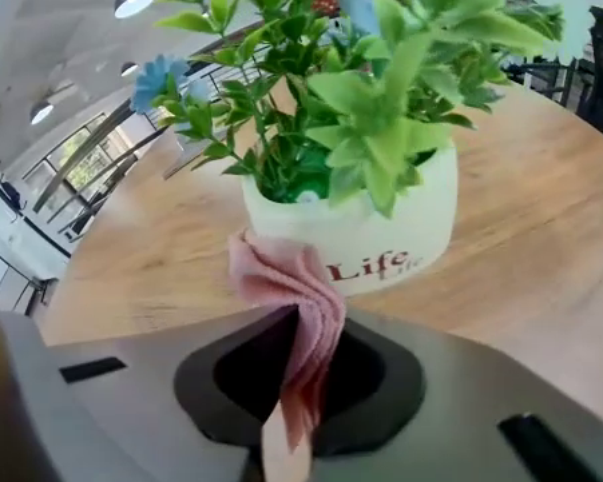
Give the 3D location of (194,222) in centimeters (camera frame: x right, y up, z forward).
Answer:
(-12.7, 1.9, 22.5)

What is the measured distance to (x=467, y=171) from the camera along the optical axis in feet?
0.491

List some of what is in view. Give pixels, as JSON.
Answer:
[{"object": "cream pot", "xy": [377, 228]}, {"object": "pink cloth", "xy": [301, 311]}]

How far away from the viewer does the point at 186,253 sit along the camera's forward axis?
0.654 ft

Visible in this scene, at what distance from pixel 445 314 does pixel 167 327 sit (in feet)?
0.675

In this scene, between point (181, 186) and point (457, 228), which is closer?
point (457, 228)

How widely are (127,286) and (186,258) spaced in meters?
0.094

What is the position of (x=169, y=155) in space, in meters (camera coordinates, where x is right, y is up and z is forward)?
(-0.342, 0.207, 0.437)

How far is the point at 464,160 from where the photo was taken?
0.157 metres

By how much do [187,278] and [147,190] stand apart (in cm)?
29.1

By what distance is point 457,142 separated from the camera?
171 mm

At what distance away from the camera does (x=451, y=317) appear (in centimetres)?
10.3

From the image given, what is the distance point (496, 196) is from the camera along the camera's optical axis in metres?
0.127

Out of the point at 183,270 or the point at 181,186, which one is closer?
the point at 183,270

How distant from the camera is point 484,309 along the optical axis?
0.097 m

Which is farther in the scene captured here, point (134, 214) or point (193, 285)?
point (134, 214)

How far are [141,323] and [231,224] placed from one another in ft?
0.440

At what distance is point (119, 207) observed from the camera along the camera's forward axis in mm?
349
